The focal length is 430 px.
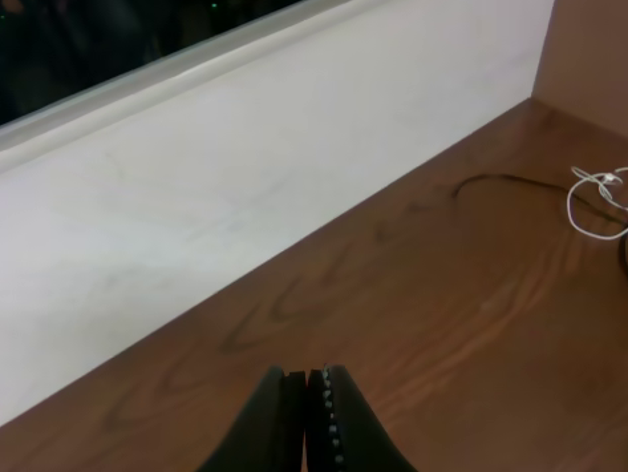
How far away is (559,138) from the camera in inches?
36.20

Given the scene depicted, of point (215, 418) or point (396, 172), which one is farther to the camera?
point (396, 172)

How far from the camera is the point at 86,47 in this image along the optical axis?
1725 millimetres

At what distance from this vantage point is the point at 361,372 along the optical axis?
2.055ft

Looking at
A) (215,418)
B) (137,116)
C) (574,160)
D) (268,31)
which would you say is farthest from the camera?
(574,160)

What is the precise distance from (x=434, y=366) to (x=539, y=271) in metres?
0.247

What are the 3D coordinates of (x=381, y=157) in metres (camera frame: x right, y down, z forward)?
(0.128, -0.148, 0.821)

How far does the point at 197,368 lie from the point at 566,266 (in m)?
0.611

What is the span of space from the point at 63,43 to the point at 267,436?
80.56 inches

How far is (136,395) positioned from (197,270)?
0.207 meters

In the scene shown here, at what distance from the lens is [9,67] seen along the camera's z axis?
163.8 centimetres

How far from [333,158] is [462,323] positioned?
13.31 inches

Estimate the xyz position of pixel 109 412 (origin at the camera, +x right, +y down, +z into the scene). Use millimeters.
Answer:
(-302, 261, 628)

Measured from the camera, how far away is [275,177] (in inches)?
26.96

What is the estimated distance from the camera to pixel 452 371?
0.611 metres

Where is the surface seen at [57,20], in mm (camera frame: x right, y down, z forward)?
(-986, -828, 1624)

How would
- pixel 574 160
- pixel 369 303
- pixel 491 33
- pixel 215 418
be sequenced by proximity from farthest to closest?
pixel 574 160 > pixel 491 33 > pixel 369 303 > pixel 215 418

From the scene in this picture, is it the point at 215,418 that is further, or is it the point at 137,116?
the point at 215,418

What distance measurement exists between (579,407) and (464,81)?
596mm

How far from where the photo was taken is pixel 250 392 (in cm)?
62.5

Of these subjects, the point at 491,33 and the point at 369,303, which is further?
the point at 491,33

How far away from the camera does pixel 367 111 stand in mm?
723

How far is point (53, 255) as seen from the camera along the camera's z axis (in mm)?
531
